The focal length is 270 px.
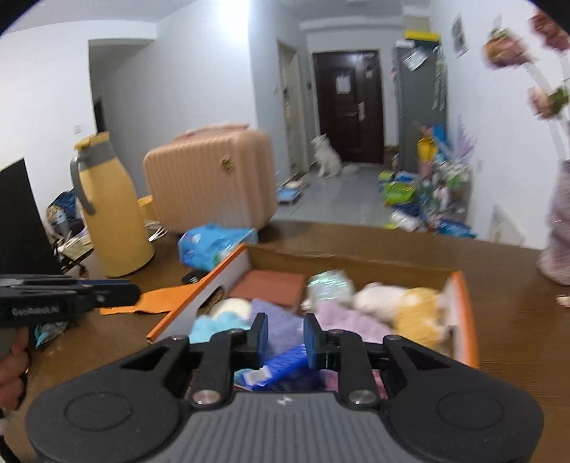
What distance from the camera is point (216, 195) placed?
530 mm

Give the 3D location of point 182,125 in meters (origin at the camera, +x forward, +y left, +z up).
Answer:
(2.714, 1.244, 1.565)

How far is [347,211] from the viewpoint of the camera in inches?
102.74

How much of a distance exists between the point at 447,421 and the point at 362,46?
4813 millimetres

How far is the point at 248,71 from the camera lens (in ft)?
7.116

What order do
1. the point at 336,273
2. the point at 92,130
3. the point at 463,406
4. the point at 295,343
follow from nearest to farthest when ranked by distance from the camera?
1. the point at 463,406
2. the point at 295,343
3. the point at 336,273
4. the point at 92,130

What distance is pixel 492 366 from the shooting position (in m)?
0.233

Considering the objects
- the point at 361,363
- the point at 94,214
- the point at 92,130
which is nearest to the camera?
the point at 361,363

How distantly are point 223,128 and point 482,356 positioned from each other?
0.632 metres

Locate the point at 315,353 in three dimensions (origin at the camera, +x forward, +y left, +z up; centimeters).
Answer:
(9.3, -1.1, -3.5)

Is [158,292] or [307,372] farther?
[158,292]

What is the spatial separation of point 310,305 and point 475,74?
6.303 ft

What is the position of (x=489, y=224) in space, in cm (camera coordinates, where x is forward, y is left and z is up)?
(118.2, -116.1, 18.3)

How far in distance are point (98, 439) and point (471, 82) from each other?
86.99 inches

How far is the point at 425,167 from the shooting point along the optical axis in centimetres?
217.5

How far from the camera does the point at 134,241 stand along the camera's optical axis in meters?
0.502

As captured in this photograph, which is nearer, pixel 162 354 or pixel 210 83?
pixel 162 354

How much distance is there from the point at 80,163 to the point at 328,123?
4.440 m

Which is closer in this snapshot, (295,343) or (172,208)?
(295,343)

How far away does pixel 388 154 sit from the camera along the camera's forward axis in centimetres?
402.3

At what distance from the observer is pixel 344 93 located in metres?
3.754

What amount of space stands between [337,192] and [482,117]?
203.9cm

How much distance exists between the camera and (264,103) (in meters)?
2.552
